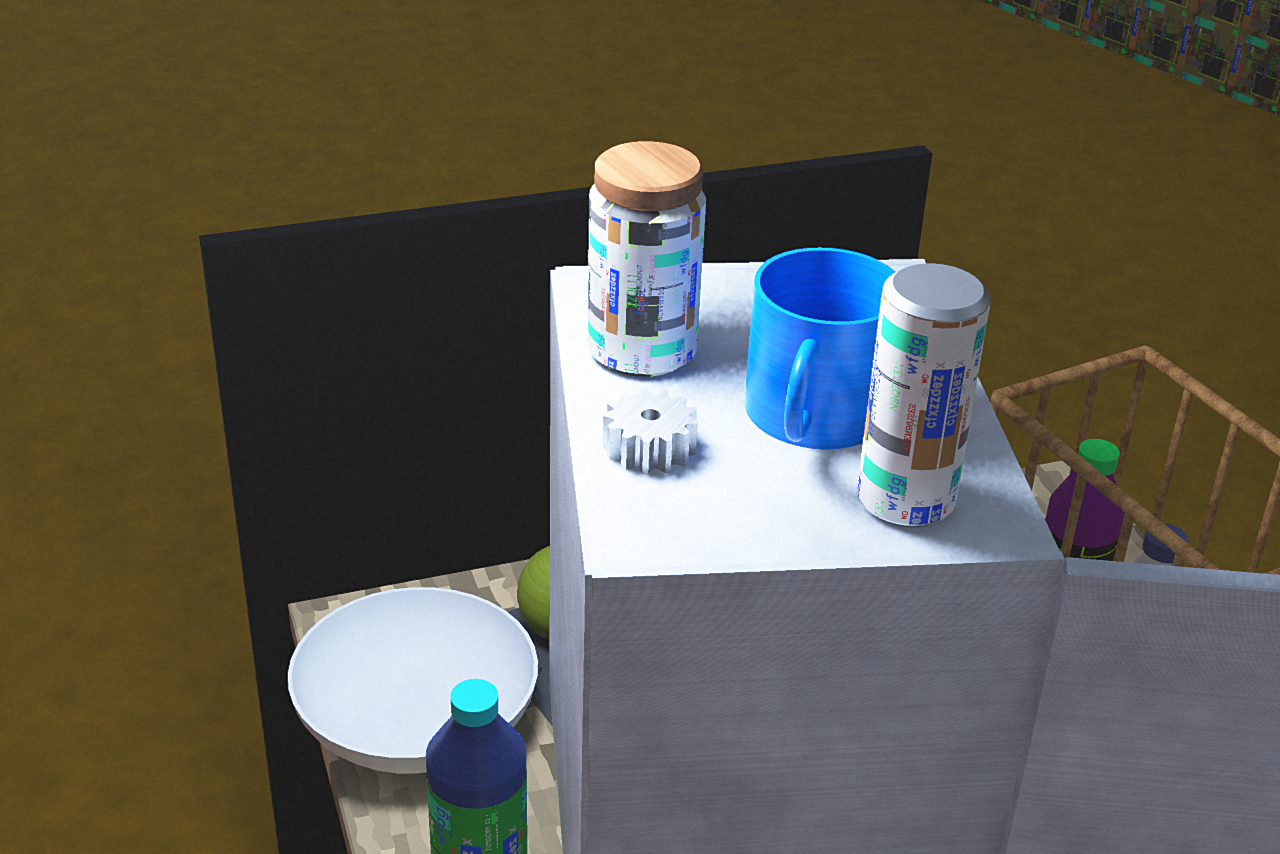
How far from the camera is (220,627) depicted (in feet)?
8.89

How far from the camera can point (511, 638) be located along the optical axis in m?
1.33

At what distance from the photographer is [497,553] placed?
192.9 centimetres

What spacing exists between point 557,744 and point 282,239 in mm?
627

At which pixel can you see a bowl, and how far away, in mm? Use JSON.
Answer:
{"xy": [405, 671], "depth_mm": 1345}

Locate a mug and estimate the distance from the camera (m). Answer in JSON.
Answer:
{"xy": [809, 356], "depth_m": 0.919}

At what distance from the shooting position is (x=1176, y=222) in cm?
392.2

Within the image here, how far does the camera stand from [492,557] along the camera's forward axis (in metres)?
1.93

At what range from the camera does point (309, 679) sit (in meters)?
1.30

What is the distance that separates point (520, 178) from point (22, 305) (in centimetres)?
114.2

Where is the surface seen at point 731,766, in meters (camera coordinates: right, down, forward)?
(0.051, 0.188, 0.962)

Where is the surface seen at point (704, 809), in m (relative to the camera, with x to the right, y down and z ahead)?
(0.036, 0.216, 0.980)

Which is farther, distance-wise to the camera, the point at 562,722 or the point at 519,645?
the point at 519,645

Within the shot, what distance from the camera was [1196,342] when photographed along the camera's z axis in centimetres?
349.9

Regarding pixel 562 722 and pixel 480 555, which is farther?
pixel 480 555

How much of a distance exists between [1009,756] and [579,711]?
244mm

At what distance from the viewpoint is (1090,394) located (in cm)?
136.6

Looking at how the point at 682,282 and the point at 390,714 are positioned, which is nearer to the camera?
the point at 682,282

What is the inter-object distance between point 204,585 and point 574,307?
1852 millimetres
